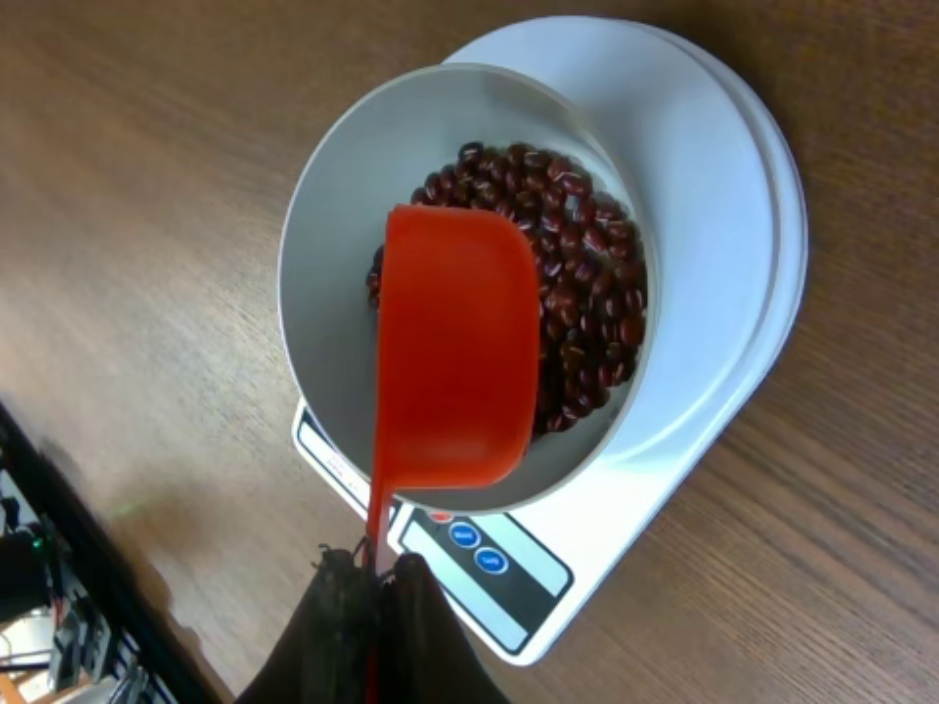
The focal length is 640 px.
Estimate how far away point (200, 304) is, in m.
0.381
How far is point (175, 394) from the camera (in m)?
0.408
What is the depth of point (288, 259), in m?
0.207
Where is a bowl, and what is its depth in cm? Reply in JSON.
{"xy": [454, 104], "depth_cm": 18.1}
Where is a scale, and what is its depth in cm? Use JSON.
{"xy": [685, 126], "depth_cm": 17.0}
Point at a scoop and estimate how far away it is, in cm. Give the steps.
Location: (458, 296)
Edges: (378, 387), (534, 396)
Size in the image = √((534 − 378)² + (396 − 387)²) = 156 px
Actual size ≈ 2.5 cm
Depth = focal length × actual size ÷ size in the image = 640 × 2.5 ÷ 156 = 10.3 cm
